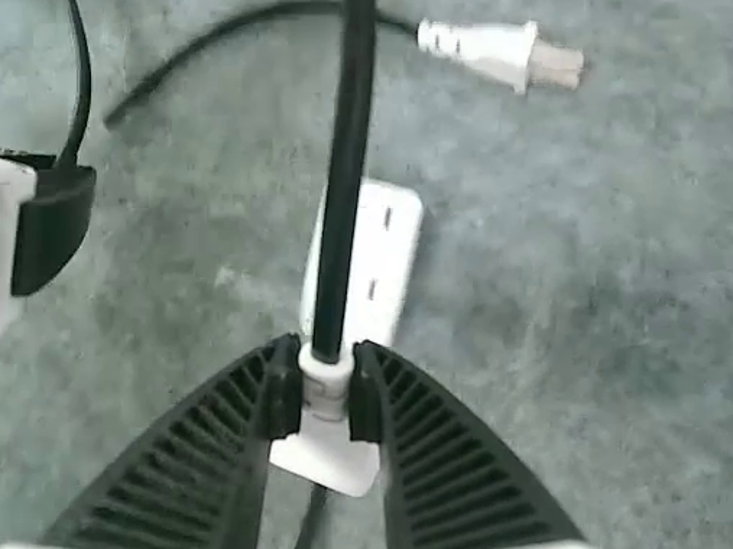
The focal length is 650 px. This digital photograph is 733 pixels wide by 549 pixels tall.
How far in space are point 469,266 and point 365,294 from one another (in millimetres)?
39

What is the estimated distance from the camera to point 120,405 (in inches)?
8.59

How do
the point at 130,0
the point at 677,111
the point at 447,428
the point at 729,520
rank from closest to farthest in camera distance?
the point at 447,428 < the point at 729,520 < the point at 677,111 < the point at 130,0

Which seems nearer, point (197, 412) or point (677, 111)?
point (197, 412)

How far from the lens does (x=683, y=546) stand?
193mm

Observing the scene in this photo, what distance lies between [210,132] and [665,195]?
155 mm

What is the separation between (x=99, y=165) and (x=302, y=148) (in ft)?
0.24

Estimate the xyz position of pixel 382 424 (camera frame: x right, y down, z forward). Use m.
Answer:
(0.003, 0.025, 0.109)

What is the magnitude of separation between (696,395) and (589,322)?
3.7 cm

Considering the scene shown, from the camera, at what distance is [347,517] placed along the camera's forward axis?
0.670 feet

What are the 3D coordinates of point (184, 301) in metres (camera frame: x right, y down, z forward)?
(-0.062, 0.009, 0.221)

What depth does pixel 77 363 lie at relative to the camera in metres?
0.22

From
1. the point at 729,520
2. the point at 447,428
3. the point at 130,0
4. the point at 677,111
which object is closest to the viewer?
the point at 447,428

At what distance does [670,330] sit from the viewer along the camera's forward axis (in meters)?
0.20

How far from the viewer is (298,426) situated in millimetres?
122

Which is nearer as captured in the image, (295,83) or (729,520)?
(729,520)

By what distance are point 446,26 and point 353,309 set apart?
0.11 m

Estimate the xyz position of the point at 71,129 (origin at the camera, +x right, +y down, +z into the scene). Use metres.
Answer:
(-0.097, -0.048, 0.214)

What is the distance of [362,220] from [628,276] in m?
0.09

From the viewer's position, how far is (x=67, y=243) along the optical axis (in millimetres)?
169

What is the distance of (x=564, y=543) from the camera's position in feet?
0.26

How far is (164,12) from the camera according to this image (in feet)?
0.78

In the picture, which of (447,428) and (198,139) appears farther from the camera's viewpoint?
(198,139)
